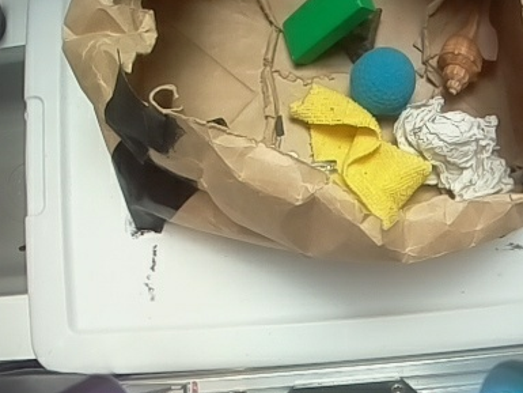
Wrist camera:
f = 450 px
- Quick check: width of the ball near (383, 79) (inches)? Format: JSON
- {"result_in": 1.6}
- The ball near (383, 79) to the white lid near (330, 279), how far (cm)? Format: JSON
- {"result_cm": 12.7}
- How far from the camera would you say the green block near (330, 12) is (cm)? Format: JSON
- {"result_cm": 27.3}
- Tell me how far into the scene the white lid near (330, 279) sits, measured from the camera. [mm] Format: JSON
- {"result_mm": 286}
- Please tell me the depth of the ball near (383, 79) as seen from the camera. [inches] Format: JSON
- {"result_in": 10.6}
